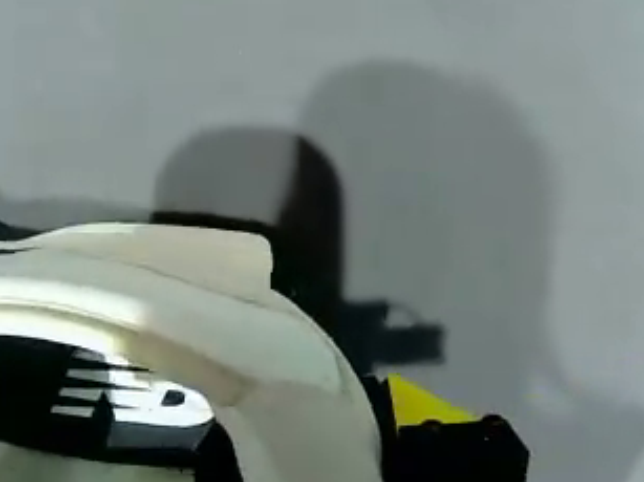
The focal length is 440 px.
(1) I want to know how far point (640, 317) is from point (506, 355). Report lengths in inches.
Solution: about 3.0 in
(2) Tell me the distance from the viewpoint to point (164, 93). Report lengths in inches.
Solution: about 6.3 in
(3) Tell me how far into the scene point (506, 355) sits, measured from the camera. Report lengths in inches.
Solution: about 6.8 in
